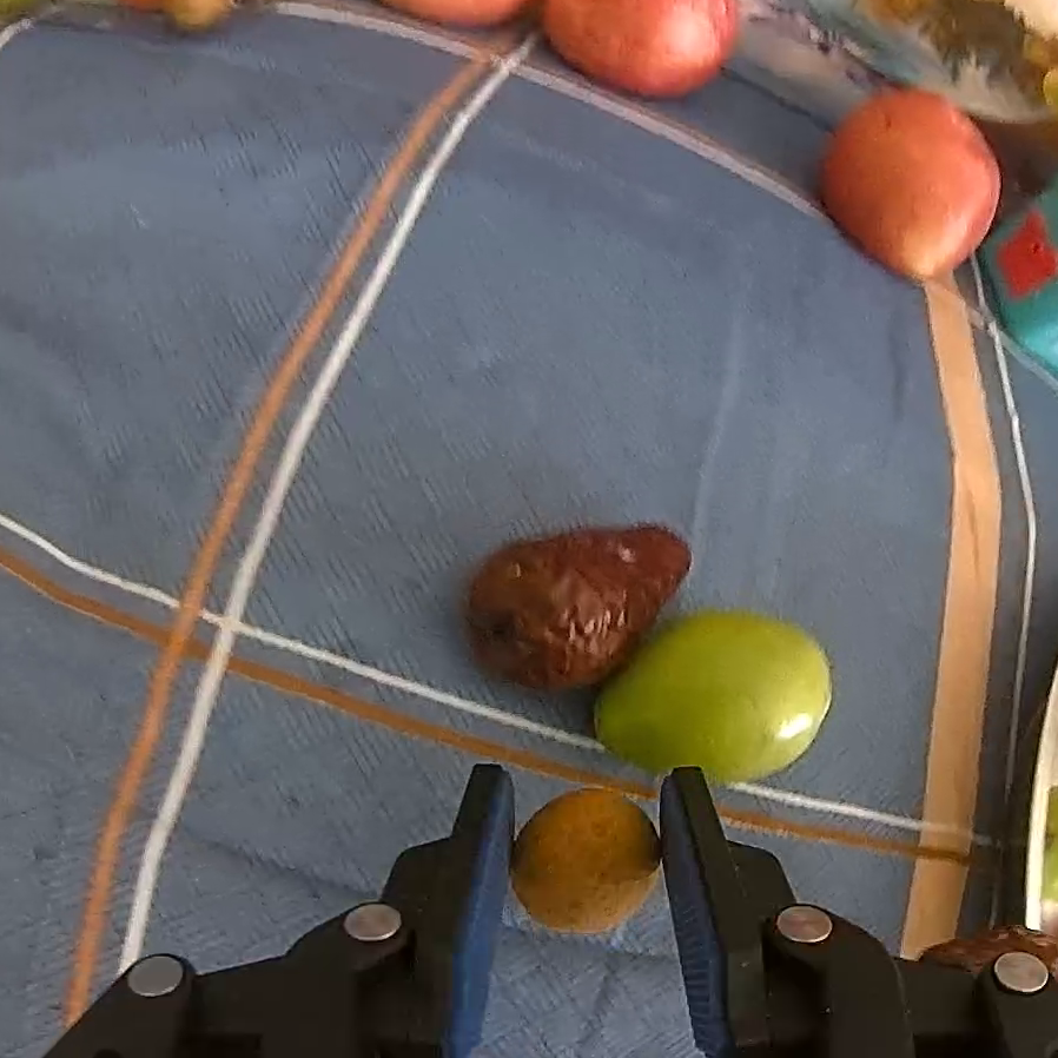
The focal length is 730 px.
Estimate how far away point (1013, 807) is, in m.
0.194
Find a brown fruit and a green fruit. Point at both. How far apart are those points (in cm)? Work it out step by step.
Brown fruit: pixel (562, 608), depth ≈ 13.4 cm
Green fruit: pixel (732, 693), depth ≈ 13.9 cm
Difference across the image ≈ 3.7 cm
Depth difference = 13.9 − 13.4 = 0.5 cm
Total distance = √(difference across the image² + depth difference²) = √(3.7² + 0.5²) = 3.7 cm
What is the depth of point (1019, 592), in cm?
21.8
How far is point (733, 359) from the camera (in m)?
0.199
